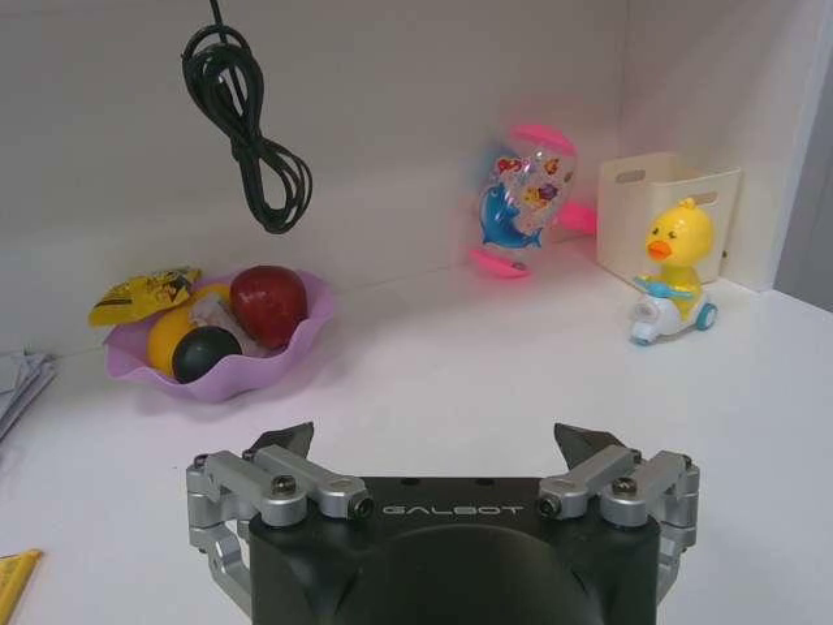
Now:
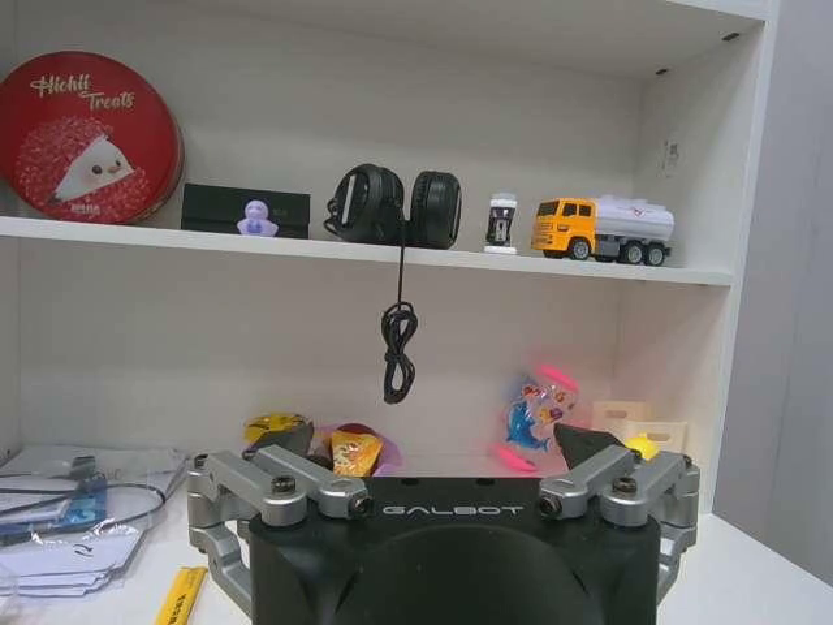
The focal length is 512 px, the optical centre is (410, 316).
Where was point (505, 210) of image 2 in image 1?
out of view
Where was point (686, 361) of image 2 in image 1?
[745, 71]
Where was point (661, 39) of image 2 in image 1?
out of view
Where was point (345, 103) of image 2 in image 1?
out of view
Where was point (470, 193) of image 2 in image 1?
out of view
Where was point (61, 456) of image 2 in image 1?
out of view
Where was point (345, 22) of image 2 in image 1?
out of view
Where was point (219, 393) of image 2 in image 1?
[56, 262]
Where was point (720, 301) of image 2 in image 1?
out of view
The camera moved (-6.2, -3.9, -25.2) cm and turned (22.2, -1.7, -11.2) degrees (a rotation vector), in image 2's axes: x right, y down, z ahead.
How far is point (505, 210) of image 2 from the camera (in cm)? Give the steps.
Same point in image 1: out of view, so can't triangulate
Estimated depth ≈ 66.3 cm
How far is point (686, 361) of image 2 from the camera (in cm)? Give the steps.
Same point in image 1: (745, 71)
Lens distortion: small
Corrected for the turn = (745, 71) rotated by (-22.2, 1.7, 11.2) degrees = (761, 347)
Disparity in x = 761 - 686 = 75 px
Pixels from centre = 761 - 410 = 351 px
Depth = (focal length · move right - pixels from centre · move ahead) / disparity = (512 · (-6.2) - 351 · (-25.2)) / 75 = (-3174.4 - (-8845.2)) / 75 = 5670.8 / 75 = 75.6 cm
